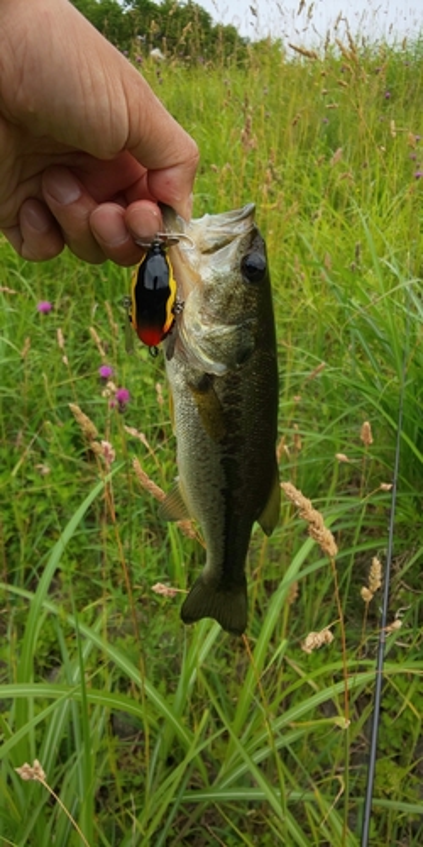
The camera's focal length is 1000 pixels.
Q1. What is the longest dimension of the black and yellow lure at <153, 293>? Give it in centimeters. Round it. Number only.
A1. 5

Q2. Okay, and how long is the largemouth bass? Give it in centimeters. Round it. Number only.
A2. 19

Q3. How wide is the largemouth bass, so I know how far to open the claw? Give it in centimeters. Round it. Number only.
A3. 5

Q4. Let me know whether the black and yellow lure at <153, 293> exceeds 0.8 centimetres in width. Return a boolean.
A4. True

